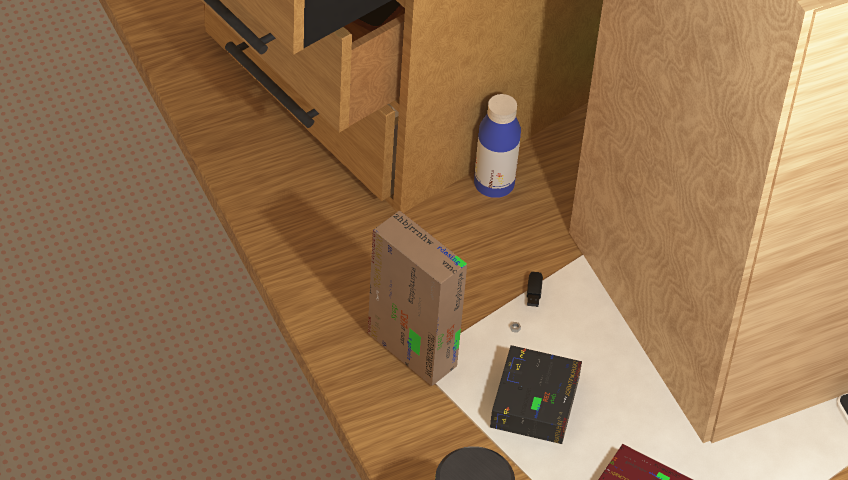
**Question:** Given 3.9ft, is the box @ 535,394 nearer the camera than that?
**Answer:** nope

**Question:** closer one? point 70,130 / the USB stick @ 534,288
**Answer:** USB stick @ 534,288

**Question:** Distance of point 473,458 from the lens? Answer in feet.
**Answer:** 7.5

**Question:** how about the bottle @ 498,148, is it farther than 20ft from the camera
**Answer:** nope

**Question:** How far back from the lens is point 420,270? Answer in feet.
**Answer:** 7.7

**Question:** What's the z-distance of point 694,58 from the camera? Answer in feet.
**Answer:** 7.2

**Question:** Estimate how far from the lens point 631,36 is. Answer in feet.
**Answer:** 7.6

